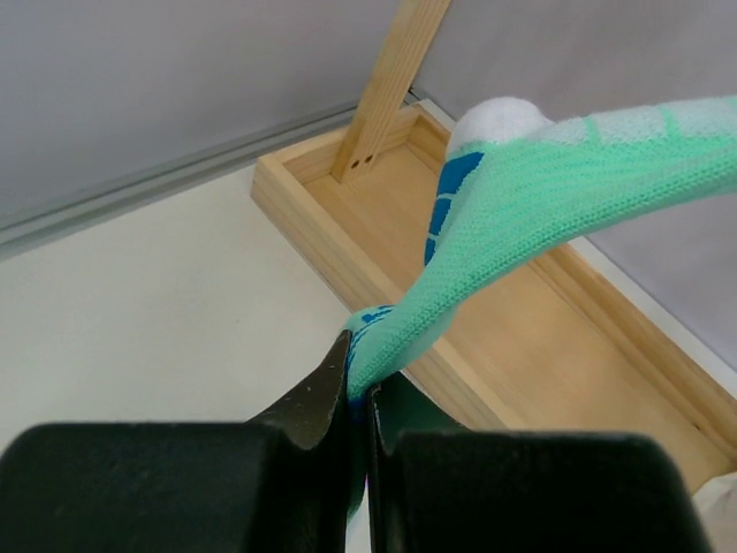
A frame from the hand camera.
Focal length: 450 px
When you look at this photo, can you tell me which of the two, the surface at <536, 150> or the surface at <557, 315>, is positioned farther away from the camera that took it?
The surface at <557, 315>.

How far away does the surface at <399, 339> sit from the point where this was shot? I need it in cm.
~9.4 cm.

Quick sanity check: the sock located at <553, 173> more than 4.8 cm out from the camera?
Yes.

